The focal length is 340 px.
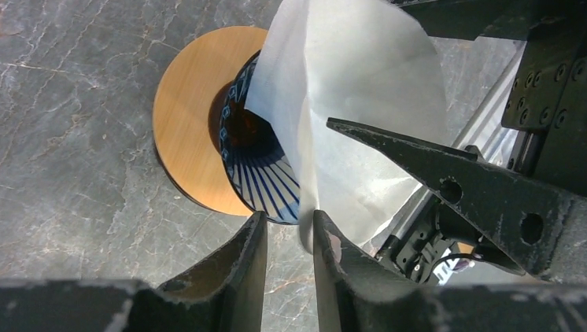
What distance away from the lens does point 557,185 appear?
103mm

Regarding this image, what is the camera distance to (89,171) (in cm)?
26.0

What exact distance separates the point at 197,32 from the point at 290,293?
10.53 inches

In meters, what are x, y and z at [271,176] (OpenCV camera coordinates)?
(-0.013, 0.006, 0.201)

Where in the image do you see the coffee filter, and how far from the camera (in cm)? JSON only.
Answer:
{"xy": [348, 87], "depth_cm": 14.4}

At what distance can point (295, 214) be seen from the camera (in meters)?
0.184

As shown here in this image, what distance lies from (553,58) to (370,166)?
0.079 m

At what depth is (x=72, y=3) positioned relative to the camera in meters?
0.247

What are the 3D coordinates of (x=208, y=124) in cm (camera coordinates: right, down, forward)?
(-5.1, -2.5, 20.6)

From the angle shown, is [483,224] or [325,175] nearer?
[483,224]

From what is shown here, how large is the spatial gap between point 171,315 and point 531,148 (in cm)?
14.2

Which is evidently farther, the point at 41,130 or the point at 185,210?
the point at 185,210

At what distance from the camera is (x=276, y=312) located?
0.350m

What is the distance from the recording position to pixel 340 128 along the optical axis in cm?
15.0

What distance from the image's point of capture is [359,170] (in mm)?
159

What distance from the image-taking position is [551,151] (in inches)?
4.36

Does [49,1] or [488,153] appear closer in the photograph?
[49,1]

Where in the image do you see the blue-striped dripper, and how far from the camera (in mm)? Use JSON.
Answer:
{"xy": [262, 167], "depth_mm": 205}

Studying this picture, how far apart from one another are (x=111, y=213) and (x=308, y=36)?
0.224 metres
